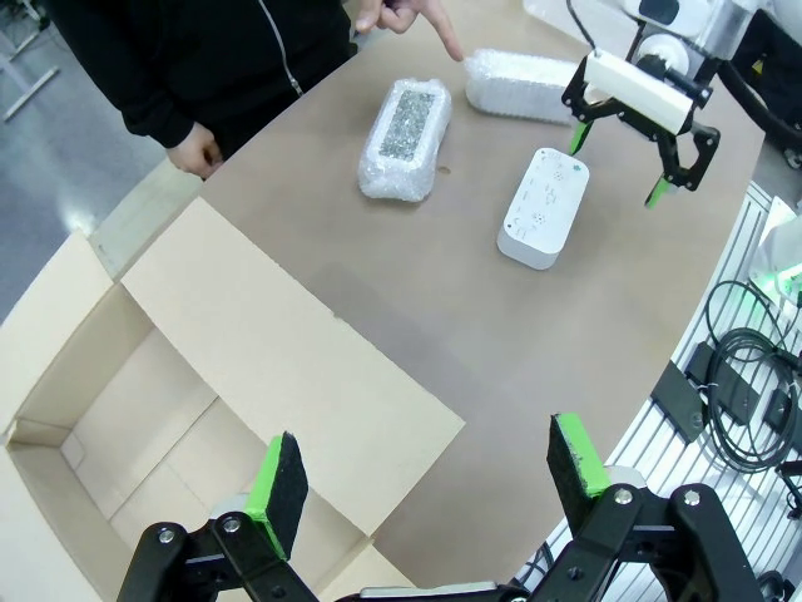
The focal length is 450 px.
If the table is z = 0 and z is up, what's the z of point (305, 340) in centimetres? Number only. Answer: 10.8
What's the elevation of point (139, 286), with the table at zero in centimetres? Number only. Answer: 10.8
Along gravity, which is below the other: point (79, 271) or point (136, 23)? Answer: point (79, 271)
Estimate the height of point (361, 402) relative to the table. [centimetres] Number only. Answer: 10.8
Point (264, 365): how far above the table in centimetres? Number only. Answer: 10.8
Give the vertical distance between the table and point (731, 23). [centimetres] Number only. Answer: 31.9
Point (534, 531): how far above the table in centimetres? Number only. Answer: 0.0
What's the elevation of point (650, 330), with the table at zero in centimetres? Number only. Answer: 0.0
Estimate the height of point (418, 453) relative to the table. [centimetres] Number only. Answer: 10.8
